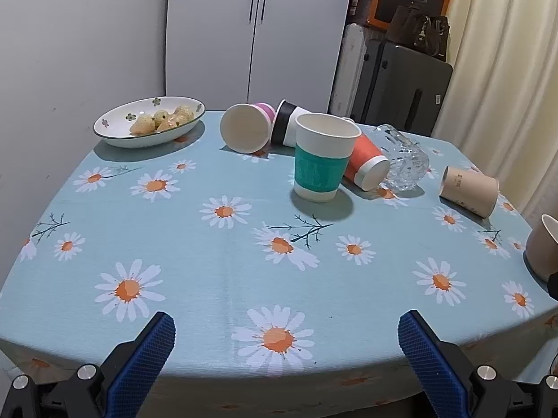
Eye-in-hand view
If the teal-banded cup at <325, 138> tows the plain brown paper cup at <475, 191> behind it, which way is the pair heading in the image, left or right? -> Left
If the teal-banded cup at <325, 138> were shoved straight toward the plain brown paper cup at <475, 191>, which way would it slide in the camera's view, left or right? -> Right
